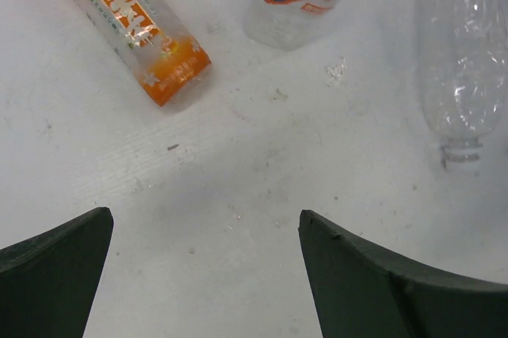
- Where is the bottle located at column 463, row 55 left-right relative to the gripper fingers, and how far (mm)? Number only. Positive means right.
= +283
- How far is the bottle located at column 463, row 55 in front of your fingers, counting only the gripper's forward direction (mm)? Number only.
= 254
